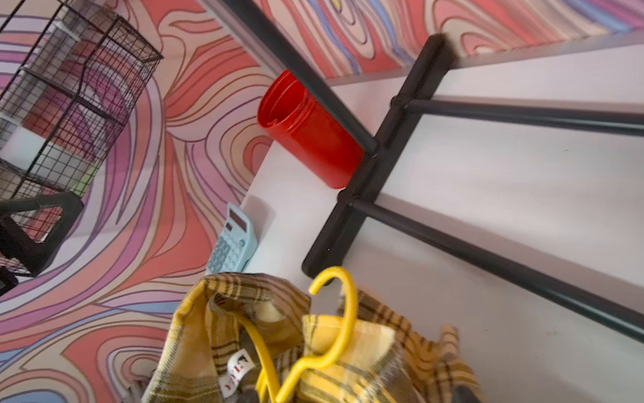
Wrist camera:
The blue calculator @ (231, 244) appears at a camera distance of 65 cm.
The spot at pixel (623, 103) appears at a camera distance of 30 cm.
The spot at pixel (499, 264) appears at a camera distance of 28 cm.
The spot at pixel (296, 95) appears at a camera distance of 53 cm.
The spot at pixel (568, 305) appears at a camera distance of 23 cm.
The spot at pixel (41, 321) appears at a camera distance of 63 cm.
